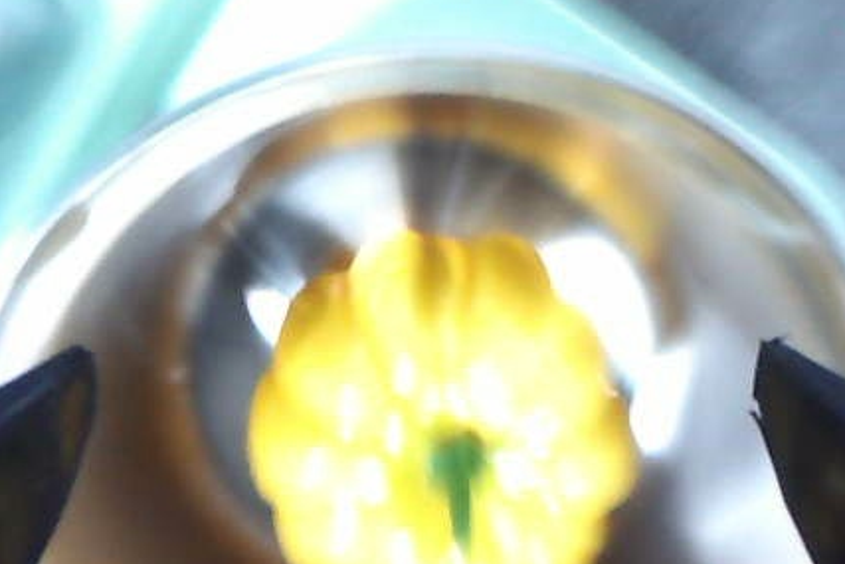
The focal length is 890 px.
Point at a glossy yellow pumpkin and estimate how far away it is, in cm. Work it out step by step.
Location: (446, 430)
Edge pixels: (274, 512), (603, 365)
Size in the image = √((603 - 274)² + (512 - 365)²) = 360 px
True size ≈ 7.1 cm
Distance = focal length × true size / size in the image = 890 × 7.1 / 360 = 17.6 cm
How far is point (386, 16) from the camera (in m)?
0.199
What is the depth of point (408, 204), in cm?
20.5
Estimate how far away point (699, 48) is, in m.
0.271
